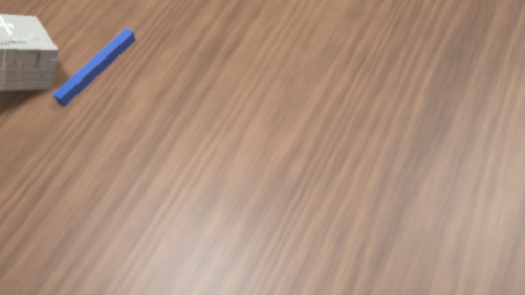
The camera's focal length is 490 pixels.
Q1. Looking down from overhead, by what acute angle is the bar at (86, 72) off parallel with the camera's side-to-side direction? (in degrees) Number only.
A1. 57

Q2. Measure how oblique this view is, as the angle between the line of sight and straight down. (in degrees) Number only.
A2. 35

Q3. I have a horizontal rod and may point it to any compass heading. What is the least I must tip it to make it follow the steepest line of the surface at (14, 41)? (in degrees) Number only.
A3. 32

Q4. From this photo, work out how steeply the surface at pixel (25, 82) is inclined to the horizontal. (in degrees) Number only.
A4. 90

